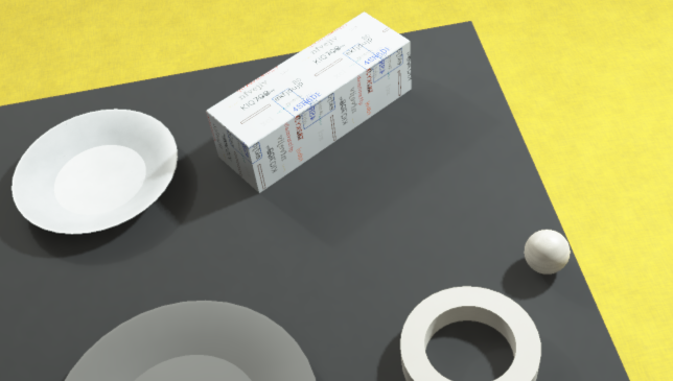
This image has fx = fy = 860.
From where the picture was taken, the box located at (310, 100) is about 85.8 cm away.
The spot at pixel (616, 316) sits 152.5 cm from the camera.
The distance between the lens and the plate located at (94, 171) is 91.2 cm.
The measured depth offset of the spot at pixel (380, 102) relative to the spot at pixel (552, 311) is 17.5 cm.
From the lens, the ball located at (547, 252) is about 75.5 cm away.
